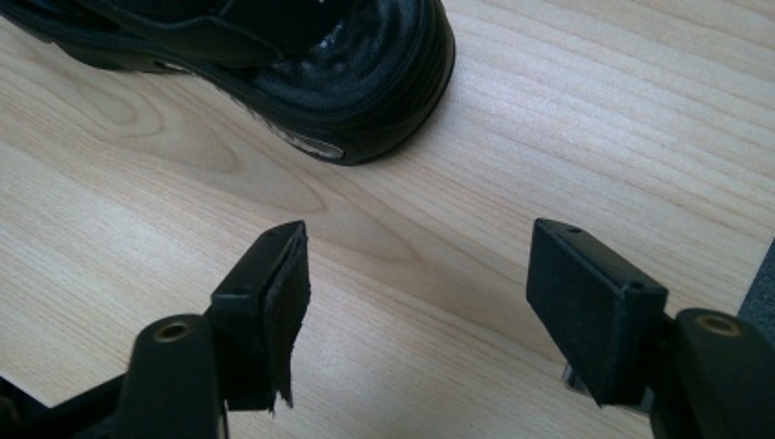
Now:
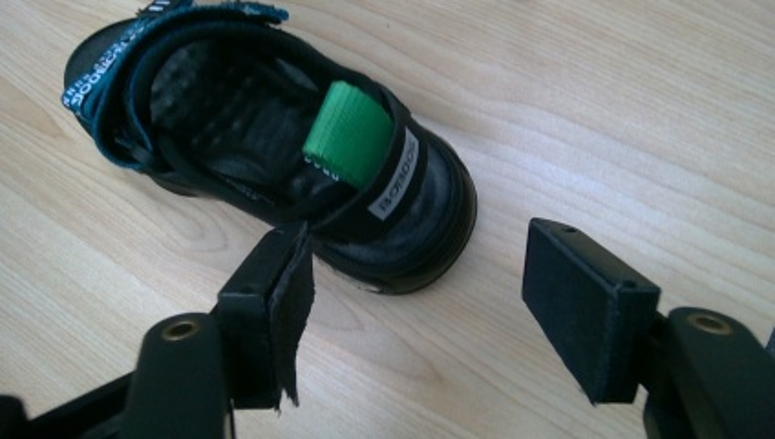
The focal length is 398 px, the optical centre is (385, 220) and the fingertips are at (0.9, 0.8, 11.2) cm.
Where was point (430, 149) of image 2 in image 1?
out of view
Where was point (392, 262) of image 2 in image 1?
[348, 106]
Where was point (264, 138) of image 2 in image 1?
out of view
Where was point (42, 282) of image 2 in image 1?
out of view
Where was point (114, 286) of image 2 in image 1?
[34, 183]
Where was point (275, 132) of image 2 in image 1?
out of view
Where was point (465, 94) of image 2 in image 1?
out of view
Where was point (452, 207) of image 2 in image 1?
[422, 31]
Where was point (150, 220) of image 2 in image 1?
[70, 105]
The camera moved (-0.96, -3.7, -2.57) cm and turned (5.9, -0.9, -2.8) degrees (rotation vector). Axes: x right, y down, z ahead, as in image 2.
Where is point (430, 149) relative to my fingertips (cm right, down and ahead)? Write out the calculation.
Match in image 1: out of view, so can't triangulate
Depth by eye: about 15.2 cm
Right of the camera = (x - centre x) * depth / focal length = (430 - 385) * 15.2 / 398 = 1.7 cm
Down from the camera = (y - centre y) * depth / focal length = (149 - 220) * 15.2 / 398 = -2.7 cm
Offset = (right, down, depth) - fingertips = (1.7, -2.7, 15.2) - (0.9, 0.8, 11.2) = (0.8, -3.5, 4.0) cm
Is that point where the fingertips would close? no
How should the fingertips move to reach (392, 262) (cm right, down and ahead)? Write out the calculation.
Match in image 1: (348, 106)
Lens distortion: small
With the camera's turn undone = (348, 106) rotated by (-5.9, 0.9, 2.8) degrees = (360, 148)
Parallax in y = 148 - 262 = -114 px
Pixels from centre = 148 - 220 = -72 px
Depth = (focal length * move down - pixels from centre * move ahead) / parallax = (398 * (-3.7) - (-72) * (-2.57)) / (-114) = (-1472.6 - 185.04) / (-114) = -1657.64 / (-114) = 14.5 cm
Right of the camera = (x - centre x) * depth / focal length = (392 - 385) * 14.5 / 398 = 0.3 cm
Down from the camera = (y - centre y) * depth / focal length = (262 - 220) * 14.5 / 398 = 1.5 cm
Offset = (right, down, depth) - fingertips = (0.3, 1.5, 14.5) - (0.9, 0.8, 11.2) = (-0.6, 0.7, 3.3) cm
Is that point where the fingertips would close? no
